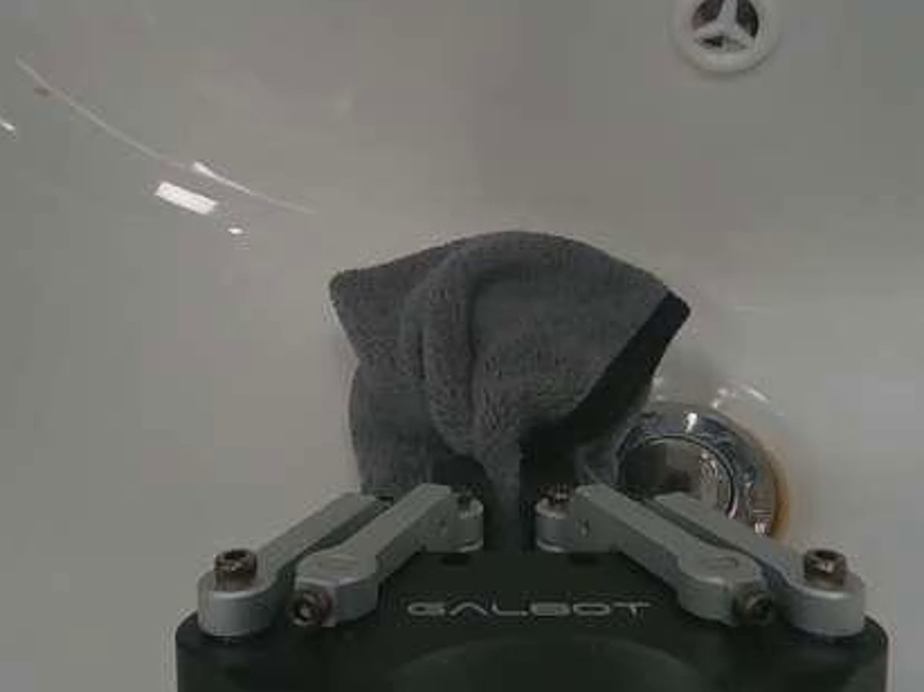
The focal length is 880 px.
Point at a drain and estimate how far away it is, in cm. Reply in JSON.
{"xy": [727, 25], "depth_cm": 23.8}
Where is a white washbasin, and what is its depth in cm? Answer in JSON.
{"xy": [77, 131], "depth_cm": 30.3}
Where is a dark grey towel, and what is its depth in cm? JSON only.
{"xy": [506, 347], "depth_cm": 18.8}
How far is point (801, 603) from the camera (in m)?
0.118
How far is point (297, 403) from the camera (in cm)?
28.7
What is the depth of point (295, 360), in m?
0.294
